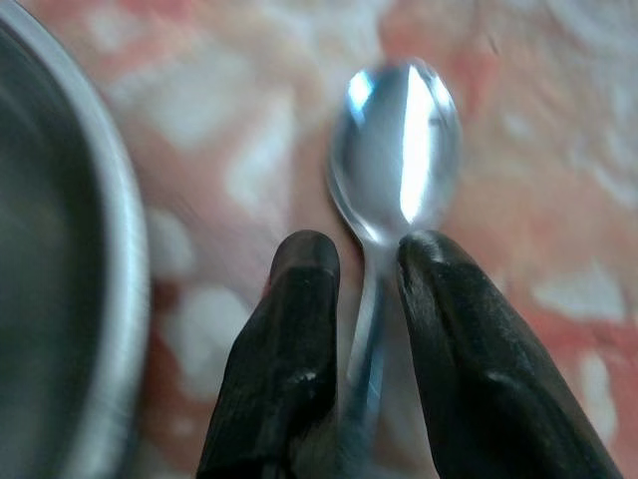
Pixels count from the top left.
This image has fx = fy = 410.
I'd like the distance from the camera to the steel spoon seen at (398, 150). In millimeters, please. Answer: 125 mm
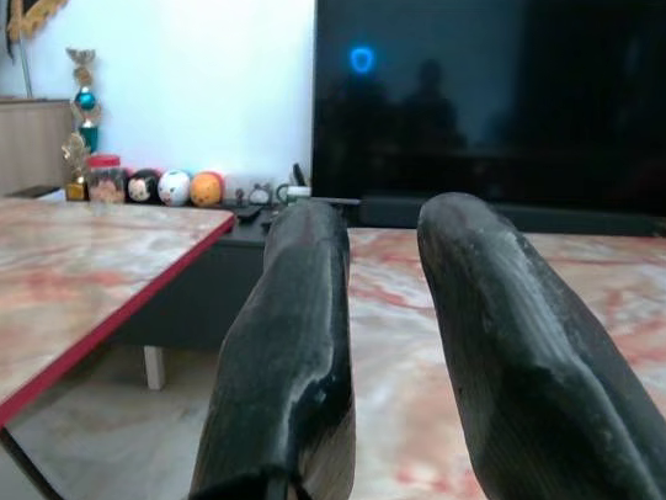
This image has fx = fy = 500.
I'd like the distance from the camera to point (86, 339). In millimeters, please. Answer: 473 mm
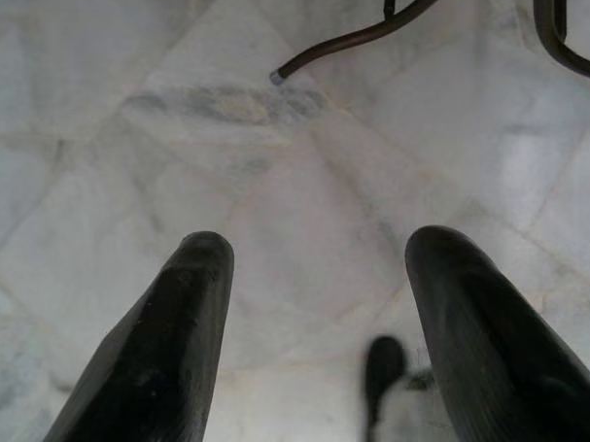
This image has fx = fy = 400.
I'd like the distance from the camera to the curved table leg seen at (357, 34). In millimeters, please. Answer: 613 mm
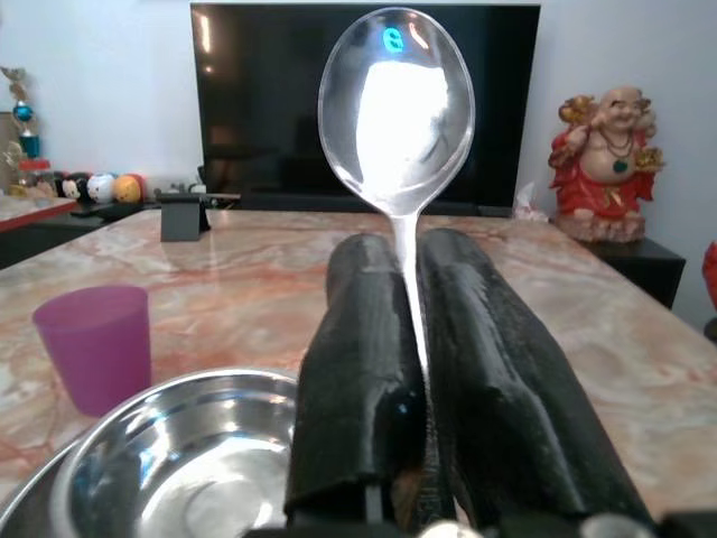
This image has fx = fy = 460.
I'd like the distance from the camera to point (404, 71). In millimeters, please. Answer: 116 mm
